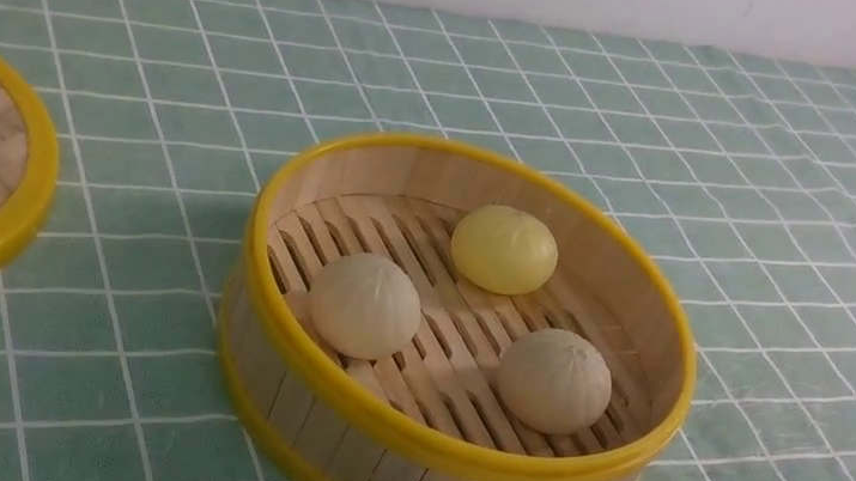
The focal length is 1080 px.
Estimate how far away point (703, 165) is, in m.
0.80
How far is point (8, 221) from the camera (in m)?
0.51
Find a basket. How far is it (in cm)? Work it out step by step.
Position in the image: (389, 432)
Edge pixels: (246, 248), (656, 453)
Apparent size = √((656 − 246)² + (453 − 248)²) = 458 px
Actual size ≈ 19.8 cm
Depth = focal length × actual size / apparent size = 1080 × 19.8 / 458 = 46.7 cm
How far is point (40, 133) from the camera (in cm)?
55.0
